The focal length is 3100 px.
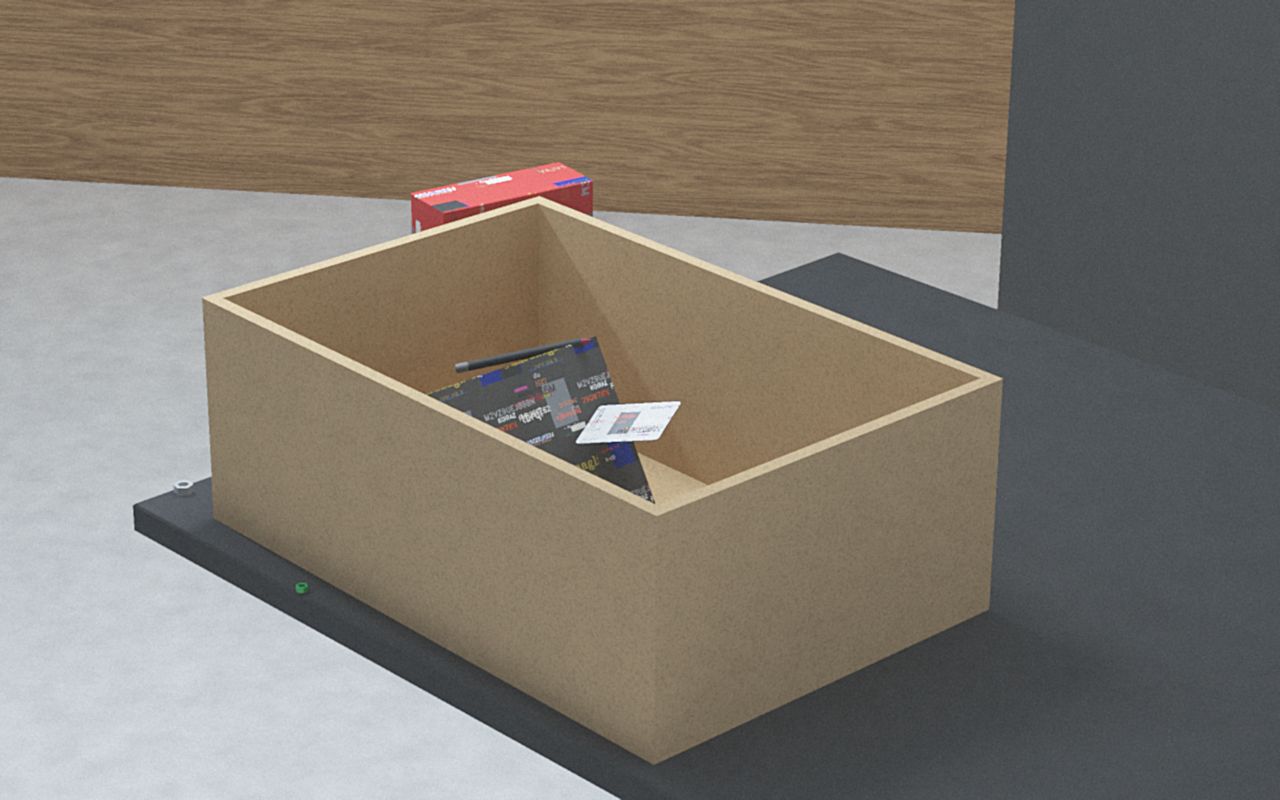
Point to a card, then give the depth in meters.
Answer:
(628, 422), 2.761 meters

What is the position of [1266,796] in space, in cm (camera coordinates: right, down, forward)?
(49.1, 31.1, 242.8)

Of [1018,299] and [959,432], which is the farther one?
[1018,299]

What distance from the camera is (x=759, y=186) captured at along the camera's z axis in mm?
5867

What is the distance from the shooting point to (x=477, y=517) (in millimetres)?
2554

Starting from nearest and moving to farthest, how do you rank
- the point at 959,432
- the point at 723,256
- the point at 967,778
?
the point at 967,778 < the point at 959,432 < the point at 723,256

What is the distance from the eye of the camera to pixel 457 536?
2583mm

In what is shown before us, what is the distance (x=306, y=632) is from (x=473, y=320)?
1.453 meters

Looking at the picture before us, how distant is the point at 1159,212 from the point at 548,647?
2.203m

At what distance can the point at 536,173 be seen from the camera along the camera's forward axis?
3077mm

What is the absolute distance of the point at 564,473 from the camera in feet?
8.036

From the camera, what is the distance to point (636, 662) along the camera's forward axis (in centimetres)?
244.6

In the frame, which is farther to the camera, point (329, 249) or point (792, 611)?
point (329, 249)

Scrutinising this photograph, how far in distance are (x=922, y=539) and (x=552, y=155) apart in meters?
3.361

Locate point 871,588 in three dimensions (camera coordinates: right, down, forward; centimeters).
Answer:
(19.3, 15.8, 258.9)

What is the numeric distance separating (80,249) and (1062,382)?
2957 mm

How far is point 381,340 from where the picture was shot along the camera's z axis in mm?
2927

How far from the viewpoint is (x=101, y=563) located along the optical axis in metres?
4.554
